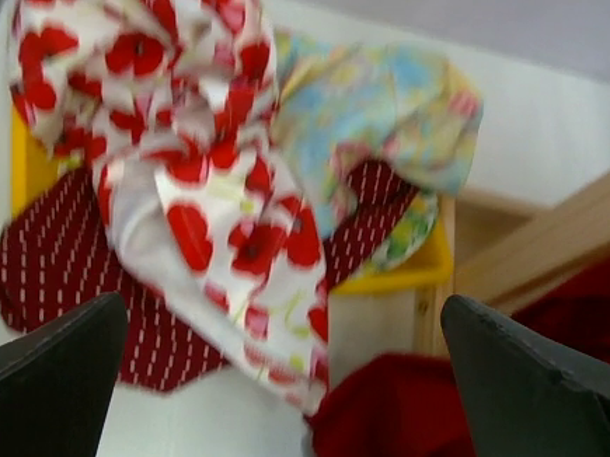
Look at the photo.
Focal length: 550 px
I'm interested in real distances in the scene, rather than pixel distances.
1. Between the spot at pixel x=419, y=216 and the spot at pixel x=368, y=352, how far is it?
It comes to 136 millimeters.
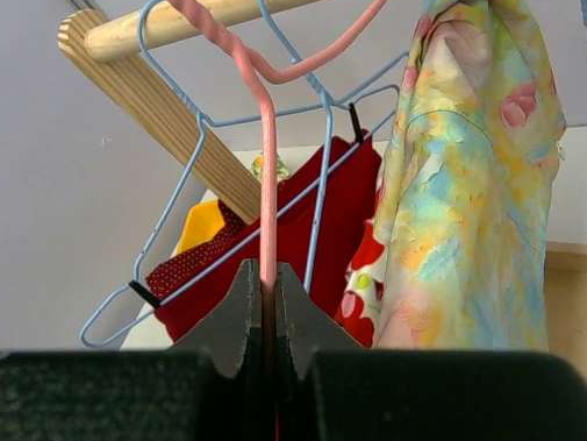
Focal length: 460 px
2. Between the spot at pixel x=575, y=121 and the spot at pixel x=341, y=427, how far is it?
It comes to 873 millimeters.
